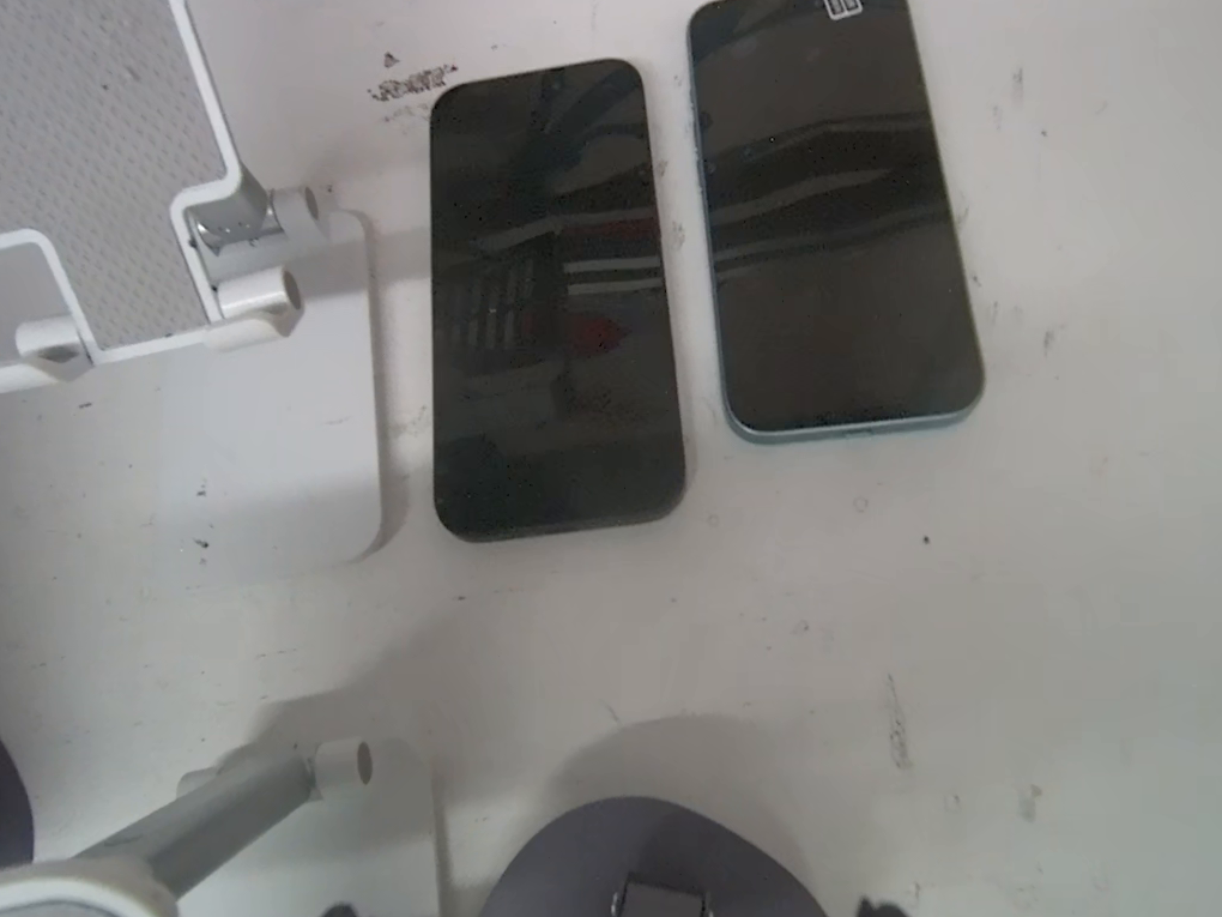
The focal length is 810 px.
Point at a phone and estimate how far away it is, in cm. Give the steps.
Pixel: (554, 355)
Edges: (433, 312), (666, 287)
Span in pixels = √((666 − 433)² + (312 − 287)²) = 234 px
True span ≈ 7.1 cm
Depth = focal length × true span / span in pixels = 810 × 7.1 / 234 = 24.6 cm
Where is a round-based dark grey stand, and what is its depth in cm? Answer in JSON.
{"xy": [602, 899], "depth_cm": 16.8}
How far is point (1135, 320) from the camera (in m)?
0.228
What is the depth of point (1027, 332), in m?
0.230
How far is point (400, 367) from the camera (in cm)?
24.8
